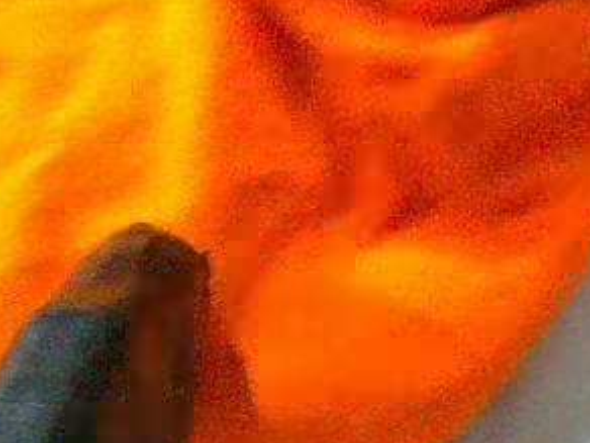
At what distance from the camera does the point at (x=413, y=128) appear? 109 millimetres
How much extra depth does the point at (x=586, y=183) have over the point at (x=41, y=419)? 51 millimetres
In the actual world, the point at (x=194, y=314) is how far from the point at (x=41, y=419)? 31 millimetres
